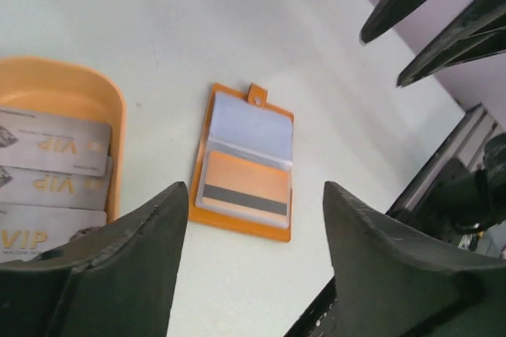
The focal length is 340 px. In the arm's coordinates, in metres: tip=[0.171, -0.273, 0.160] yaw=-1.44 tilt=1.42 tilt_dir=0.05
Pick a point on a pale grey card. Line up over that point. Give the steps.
Pale grey card: pixel (31, 140)
Spot straight below the gripper: (167, 260)
Gap right in the picture ~ -0.118 m
Gap up in the picture ~ 0.077 m
Picture right, in the arm's axes = (cos(yaw), sin(yaw)) = (cos(-1.44), sin(-1.44)) = (0.130, -0.991)
Picture up, in the arm's axes = (-sin(yaw), cos(yaw)) = (0.991, 0.130)
Move = gap right * picture right + gap up * picture up = -0.118 * (0.130, -0.991) + 0.077 * (0.991, 0.130) = (0.061, 0.127) m
Goal = tip + move = (0.171, -0.273) + (0.061, 0.127) = (0.232, -0.146) m
Distance to move = sqrt(0.061**2 + 0.127**2) = 0.141 m
Lined up before the move (within 0.02 m)? 0.141 >= 0.02, so no
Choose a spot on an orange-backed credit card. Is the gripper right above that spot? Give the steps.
Orange-backed credit card: pixel (246, 188)
Spot straight below the gripper: (167, 260)
Gap right in the picture ~ 0.063 m
Gap up in the picture ~ 0.070 m
Picture right, in the arm's axes = (cos(yaw), sin(yaw)) = (cos(-1.44), sin(-1.44)) = (0.130, -0.991)
Picture up, in the arm's axes = (-sin(yaw), cos(yaw)) = (0.991, 0.130)
Move = gap right * picture right + gap up * picture up = 0.063 * (0.130, -0.991) + 0.070 * (0.991, 0.130) = (0.078, -0.053) m
Goal = tip + move = (0.171, -0.273) + (0.078, -0.053) = (0.249, -0.326) m
Distance to move = sqrt(0.078**2 + (-0.053)**2) = 0.094 m
Lined up (within 0.02 m)? 0.094 >= 0.02, so no
